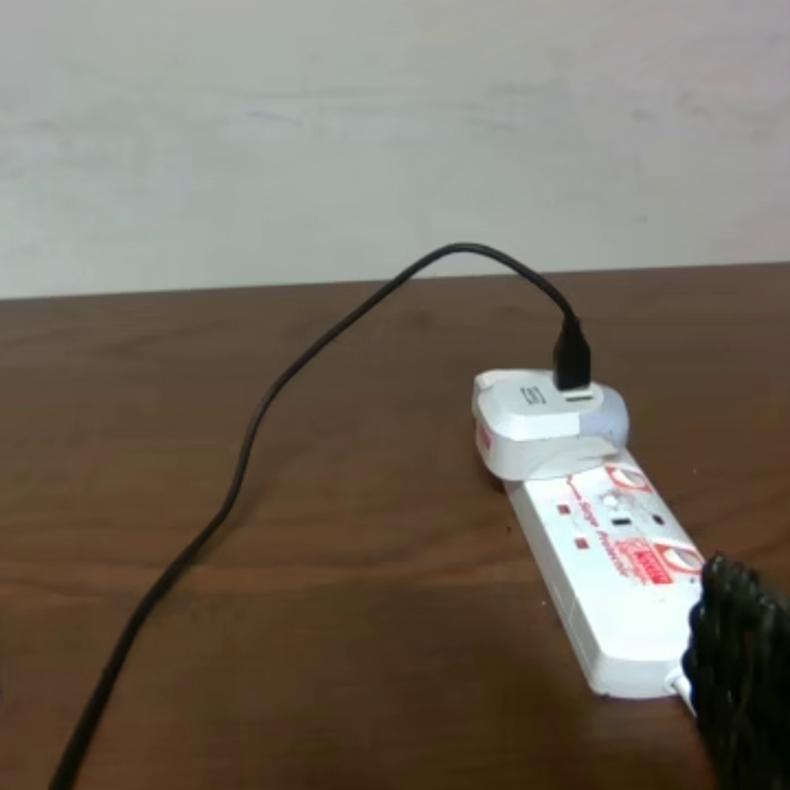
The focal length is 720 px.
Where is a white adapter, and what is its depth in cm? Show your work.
Pixel: (617, 556)
Opposite edges: (529, 372), (678, 690)
Span in the image = √((678 − 529)² + (690 − 372)²) = 351 px
True span ≈ 15.7 cm
Distance = focal length × true span ÷ span in the image = 720 × 15.7 ÷ 351 = 32.2 cm
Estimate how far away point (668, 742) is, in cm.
25.0
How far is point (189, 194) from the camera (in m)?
0.576
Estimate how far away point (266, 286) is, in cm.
62.0
